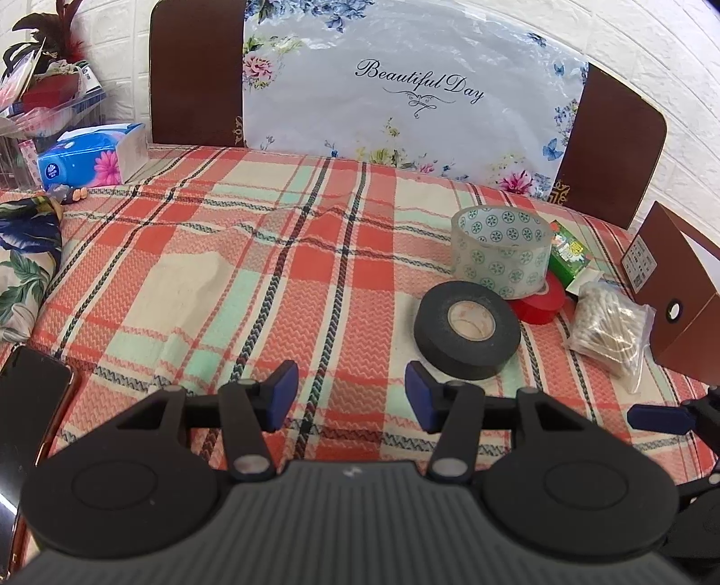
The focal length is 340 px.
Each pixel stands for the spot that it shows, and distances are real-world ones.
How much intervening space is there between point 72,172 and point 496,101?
533mm

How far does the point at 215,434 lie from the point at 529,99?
49.1 centimetres

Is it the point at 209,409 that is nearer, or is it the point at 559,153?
the point at 209,409

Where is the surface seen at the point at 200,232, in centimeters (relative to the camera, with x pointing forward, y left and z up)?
(26.1, 12.6, 4.8)

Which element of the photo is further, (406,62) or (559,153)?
(559,153)

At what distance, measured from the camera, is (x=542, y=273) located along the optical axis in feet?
0.76

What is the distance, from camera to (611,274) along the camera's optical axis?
32.2cm

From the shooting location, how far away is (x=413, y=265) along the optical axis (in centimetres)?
27.0

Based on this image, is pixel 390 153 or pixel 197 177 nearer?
pixel 197 177

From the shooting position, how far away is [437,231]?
0.31 metres

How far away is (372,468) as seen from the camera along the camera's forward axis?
0.199 feet

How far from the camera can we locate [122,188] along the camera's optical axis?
296 mm

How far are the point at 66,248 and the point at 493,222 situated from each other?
395mm

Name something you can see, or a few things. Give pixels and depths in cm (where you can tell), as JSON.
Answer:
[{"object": "brown box", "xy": [665, 288]}, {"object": "red tape roll", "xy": [540, 301], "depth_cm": 23.8}, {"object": "plaid tablecloth", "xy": [225, 279], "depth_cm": 23.0}, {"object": "patterned clear tape roll", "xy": [501, 251]}, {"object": "green packet", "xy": [569, 254], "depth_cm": 26.7}]

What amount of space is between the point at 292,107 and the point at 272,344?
33.5cm

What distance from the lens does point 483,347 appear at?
0.650 feet

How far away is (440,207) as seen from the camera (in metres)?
0.35

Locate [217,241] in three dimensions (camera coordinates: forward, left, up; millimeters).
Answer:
(252, 106, 39)
